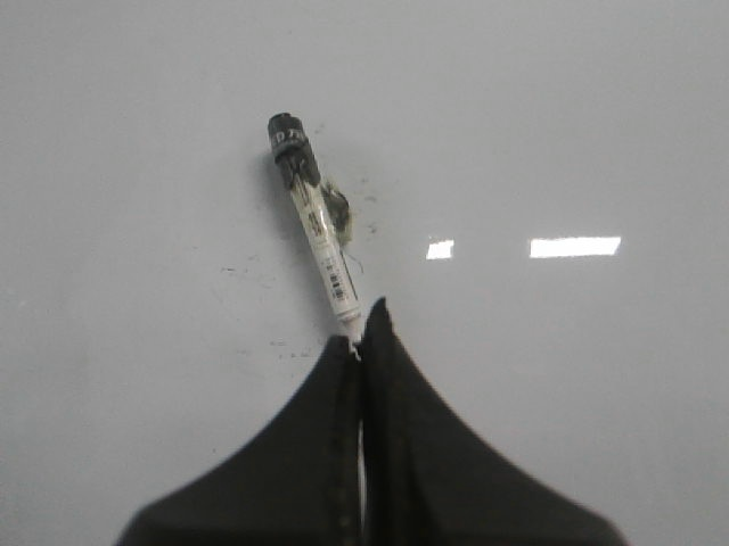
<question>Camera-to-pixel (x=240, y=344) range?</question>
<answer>It's 32.2 centimetres away.</answer>
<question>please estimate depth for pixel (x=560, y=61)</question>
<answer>Close to 32.6 centimetres.</answer>
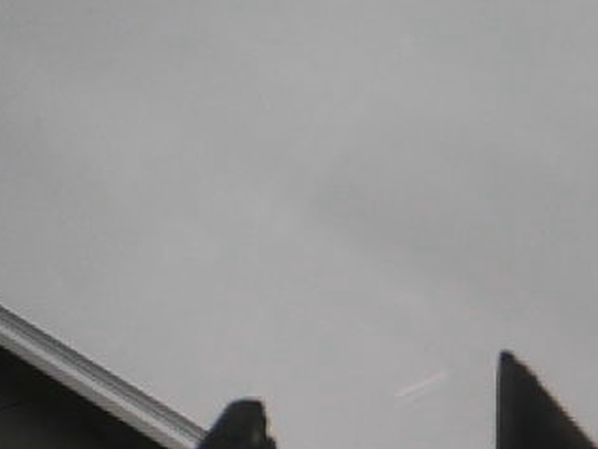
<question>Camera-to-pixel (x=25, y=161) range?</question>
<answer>It's 43.3 centimetres away.</answer>
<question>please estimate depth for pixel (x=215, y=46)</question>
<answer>Close to 38.0 centimetres.</answer>
